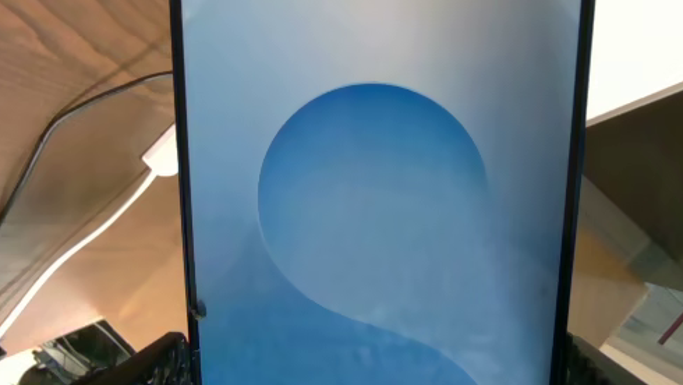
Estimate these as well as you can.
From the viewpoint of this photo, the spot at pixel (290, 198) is 9 centimeters away.
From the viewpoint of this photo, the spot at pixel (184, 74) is 9 centimeters away.
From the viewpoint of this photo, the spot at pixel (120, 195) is 58 centimeters away.
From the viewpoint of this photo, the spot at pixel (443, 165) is 8 centimeters away.
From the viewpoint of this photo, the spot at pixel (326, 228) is 9 centimeters away.
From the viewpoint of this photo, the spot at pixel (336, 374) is 9 centimeters away.
